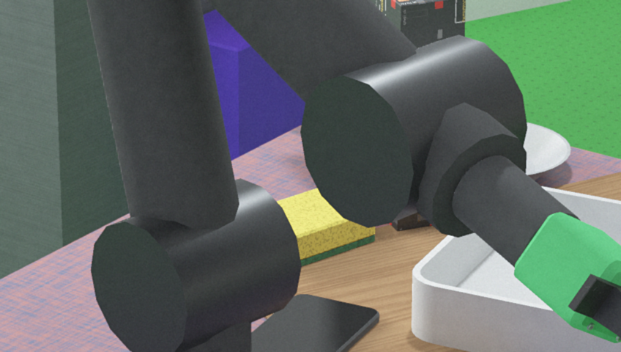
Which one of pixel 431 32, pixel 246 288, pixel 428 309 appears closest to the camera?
pixel 246 288

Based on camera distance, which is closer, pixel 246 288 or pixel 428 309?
pixel 246 288

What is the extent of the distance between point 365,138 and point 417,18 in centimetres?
52.7

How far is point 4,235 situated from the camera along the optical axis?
392.2 cm

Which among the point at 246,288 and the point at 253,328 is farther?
the point at 253,328

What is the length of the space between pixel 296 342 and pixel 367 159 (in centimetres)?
39.2

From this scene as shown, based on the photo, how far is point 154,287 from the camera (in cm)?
178.7

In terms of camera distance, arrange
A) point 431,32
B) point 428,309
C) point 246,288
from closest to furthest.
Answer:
point 246,288, point 428,309, point 431,32

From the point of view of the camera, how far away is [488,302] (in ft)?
6.572

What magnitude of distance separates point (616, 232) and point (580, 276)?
0.633 meters

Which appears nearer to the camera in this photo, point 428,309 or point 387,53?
point 387,53

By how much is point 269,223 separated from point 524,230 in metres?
0.279

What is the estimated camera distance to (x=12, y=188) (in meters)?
3.878

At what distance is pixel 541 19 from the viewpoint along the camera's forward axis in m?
5.535

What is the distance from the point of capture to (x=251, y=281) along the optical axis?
180.7 centimetres

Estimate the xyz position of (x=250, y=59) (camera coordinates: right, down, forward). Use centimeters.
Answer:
(-8.9, -17.5, 387.3)

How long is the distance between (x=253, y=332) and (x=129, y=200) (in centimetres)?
26.5

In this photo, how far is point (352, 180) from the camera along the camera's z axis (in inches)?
65.92

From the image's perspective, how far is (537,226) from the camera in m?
1.593

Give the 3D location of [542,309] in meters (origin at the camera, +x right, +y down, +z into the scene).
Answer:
(0.178, 0.103, 1.984)

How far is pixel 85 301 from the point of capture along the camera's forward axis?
2113 mm

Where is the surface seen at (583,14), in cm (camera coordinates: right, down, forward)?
(58.7, -34.8, 556.7)

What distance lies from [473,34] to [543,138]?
3.068 m
